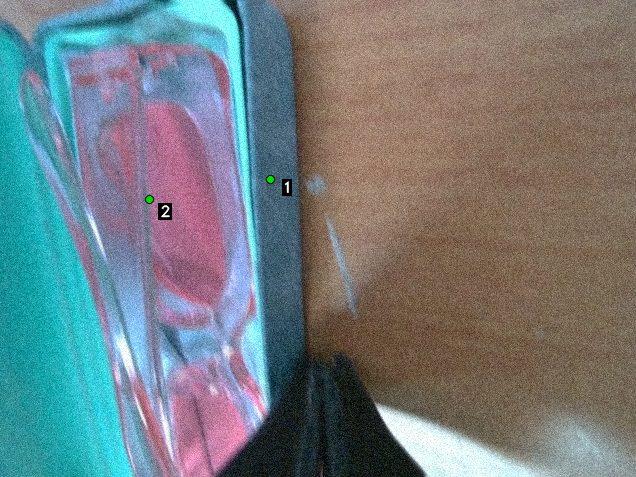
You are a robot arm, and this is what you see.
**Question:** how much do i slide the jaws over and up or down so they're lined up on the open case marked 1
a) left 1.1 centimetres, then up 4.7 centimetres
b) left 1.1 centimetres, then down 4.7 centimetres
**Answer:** a

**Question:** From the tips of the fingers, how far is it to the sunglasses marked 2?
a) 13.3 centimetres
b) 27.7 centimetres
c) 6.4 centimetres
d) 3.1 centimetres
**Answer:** c

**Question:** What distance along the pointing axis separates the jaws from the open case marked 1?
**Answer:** 0.5 centimetres

